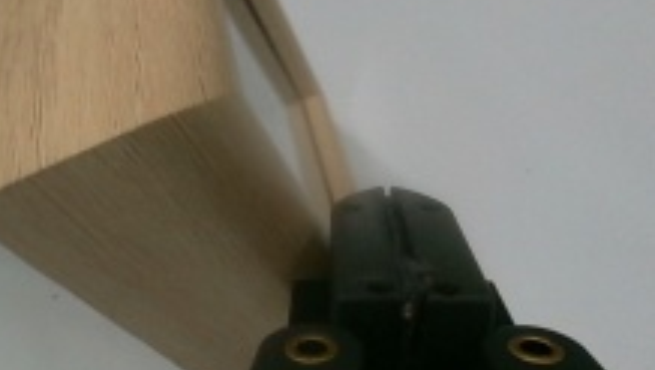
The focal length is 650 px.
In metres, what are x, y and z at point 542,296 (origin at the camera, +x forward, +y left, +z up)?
(0.192, -0.063, -0.033)

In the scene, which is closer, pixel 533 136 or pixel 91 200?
pixel 91 200

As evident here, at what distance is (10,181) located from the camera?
6.7 cm

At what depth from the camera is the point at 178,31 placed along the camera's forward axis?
7.2 cm

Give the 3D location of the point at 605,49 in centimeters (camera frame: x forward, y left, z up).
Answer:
(26.9, -11.3, 5.5)

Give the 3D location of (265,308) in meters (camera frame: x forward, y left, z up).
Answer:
(0.097, 0.009, -0.018)

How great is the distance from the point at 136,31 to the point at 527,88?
0.204 meters

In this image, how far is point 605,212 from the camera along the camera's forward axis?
21.3cm

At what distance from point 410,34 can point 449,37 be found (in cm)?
1.6

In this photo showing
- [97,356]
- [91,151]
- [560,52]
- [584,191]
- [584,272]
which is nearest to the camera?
[91,151]

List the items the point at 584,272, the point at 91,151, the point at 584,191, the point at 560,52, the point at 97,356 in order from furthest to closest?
the point at 560,52
the point at 584,191
the point at 584,272
the point at 97,356
the point at 91,151

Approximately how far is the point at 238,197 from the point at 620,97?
0.214 m

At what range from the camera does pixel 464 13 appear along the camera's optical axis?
0.924ft

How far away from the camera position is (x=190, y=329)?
0.096 metres

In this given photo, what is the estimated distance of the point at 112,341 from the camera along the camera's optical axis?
6.91 inches

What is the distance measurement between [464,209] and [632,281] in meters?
0.055

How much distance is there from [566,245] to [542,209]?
0.049 ft

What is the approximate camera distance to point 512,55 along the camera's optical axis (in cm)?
26.5

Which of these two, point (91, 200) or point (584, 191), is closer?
point (91, 200)

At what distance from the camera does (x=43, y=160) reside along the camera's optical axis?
0.219 ft

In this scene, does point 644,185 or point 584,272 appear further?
point 644,185

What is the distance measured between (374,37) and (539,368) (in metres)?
0.213

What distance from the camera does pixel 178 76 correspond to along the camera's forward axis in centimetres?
6.8
